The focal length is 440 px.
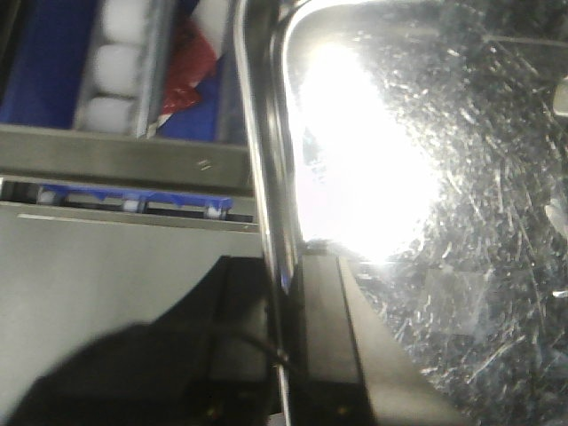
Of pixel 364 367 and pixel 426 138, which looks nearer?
pixel 364 367

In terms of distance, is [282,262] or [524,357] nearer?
[282,262]

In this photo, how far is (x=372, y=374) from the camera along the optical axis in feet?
0.238

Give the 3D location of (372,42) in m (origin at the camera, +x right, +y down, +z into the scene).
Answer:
(0.038, -0.059, 0.171)

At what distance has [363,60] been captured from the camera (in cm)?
17.1

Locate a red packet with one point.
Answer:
(191, 62)

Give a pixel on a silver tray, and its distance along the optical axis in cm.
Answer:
[461,267], 18.3 cm

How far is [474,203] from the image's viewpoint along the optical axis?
18.1cm

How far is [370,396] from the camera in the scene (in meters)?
0.066

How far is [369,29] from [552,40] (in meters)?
0.078

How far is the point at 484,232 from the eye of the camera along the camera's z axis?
18.2 centimetres

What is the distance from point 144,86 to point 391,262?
0.639 ft

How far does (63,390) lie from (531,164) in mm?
186

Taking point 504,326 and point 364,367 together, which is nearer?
point 364,367

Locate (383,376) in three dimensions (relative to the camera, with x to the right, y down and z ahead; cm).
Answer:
(1.8, 3.0, 7.2)

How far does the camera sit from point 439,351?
0.184 m

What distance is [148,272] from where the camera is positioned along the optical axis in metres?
1.069

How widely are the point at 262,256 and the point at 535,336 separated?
0.466 ft

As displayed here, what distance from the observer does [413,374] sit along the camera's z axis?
0.074m
